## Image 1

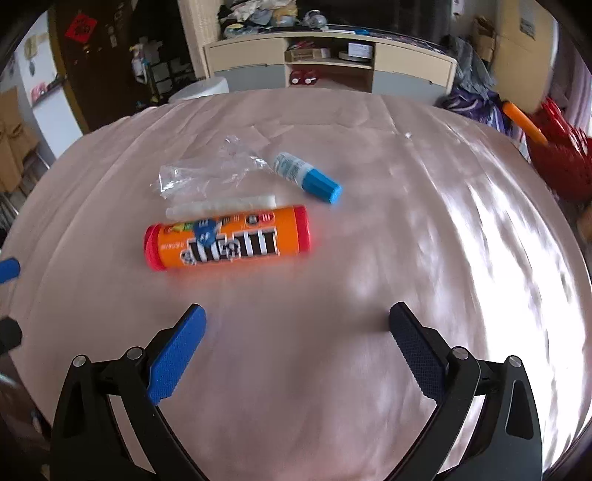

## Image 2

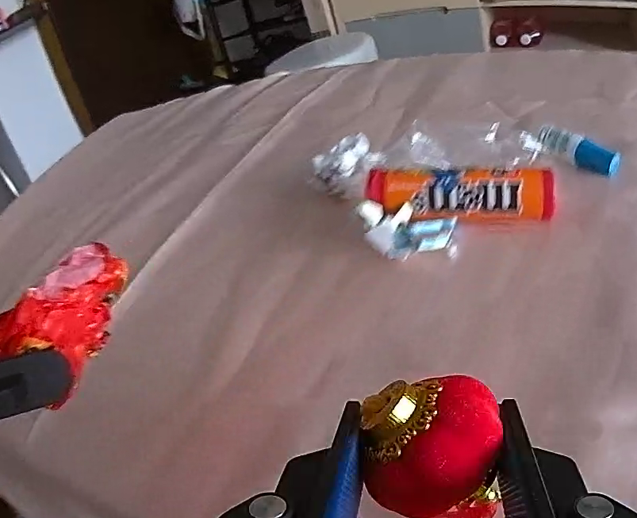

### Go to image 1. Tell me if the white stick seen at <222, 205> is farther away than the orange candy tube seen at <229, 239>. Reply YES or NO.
YES

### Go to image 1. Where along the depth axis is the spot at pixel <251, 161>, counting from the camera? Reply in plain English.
19.3 cm.

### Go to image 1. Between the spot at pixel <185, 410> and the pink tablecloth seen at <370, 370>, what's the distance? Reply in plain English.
About 9.7 cm apart.

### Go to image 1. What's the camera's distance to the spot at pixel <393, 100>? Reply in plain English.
28.7 cm or so.

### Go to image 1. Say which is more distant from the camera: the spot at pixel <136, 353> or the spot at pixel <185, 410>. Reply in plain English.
The farther one is the spot at pixel <185, 410>.

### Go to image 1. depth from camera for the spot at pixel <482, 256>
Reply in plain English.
Around 12.5 cm.

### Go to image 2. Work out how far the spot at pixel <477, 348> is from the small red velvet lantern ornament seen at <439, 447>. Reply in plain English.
About 10.6 cm.

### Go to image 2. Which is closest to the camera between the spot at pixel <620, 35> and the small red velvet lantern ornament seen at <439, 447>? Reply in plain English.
The nearer one is the small red velvet lantern ornament seen at <439, 447>.

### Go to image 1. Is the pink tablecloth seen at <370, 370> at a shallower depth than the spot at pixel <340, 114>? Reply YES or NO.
YES

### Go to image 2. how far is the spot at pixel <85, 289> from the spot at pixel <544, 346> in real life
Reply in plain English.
Somewhere around 17.4 cm.

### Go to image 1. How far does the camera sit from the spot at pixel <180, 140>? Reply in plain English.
Close to 23.5 cm.

